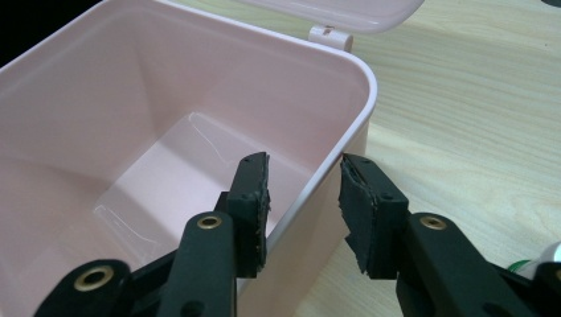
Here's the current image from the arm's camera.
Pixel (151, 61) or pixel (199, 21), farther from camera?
pixel (151, 61)

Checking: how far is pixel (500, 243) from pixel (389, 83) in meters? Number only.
0.163

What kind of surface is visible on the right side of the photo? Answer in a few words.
Light wood-grain surface

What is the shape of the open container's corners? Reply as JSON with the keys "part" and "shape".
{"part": "corners", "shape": "rounded"}

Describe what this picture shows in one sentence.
A black two-fingered gripper straddles the rim of an empty pale pink plastic bin with its lid open.

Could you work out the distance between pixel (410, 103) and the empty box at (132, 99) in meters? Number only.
0.251

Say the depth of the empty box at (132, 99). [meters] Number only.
0.255

